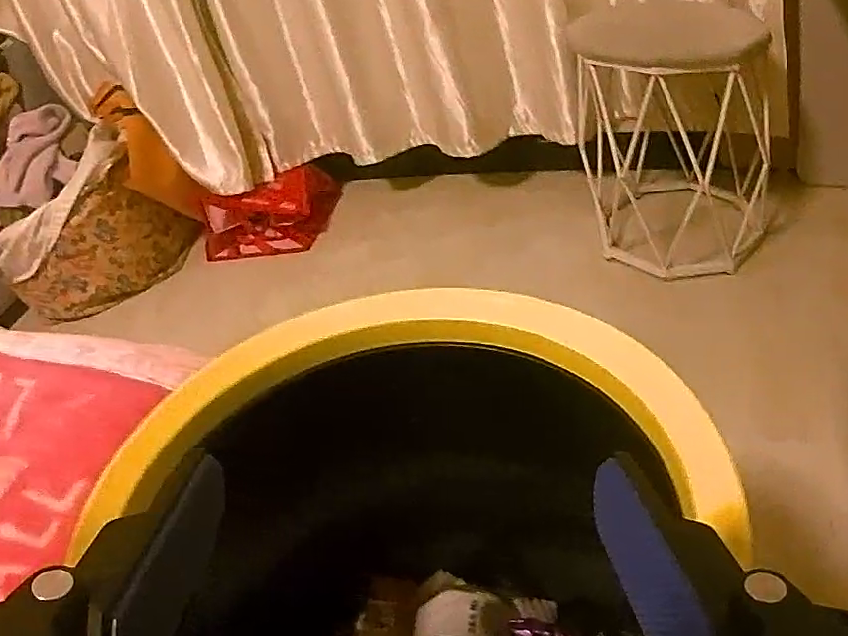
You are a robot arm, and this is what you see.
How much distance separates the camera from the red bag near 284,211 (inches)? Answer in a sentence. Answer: Along the camera's viewing axis, the red bag near 284,211 is 58.6 inches out.
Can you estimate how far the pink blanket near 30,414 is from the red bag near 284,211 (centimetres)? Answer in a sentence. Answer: The straight-line distance between the red bag near 284,211 and the pink blanket near 30,414 is 117.1 centimetres.
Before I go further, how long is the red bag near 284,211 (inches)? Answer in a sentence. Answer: Taking its longest dimension, the red bag near 284,211 measures about 13.8 inches.
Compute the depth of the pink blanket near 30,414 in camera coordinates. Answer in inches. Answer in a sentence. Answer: The distance between the lens and the pink blanket near 30,414 is 14.1 inches.
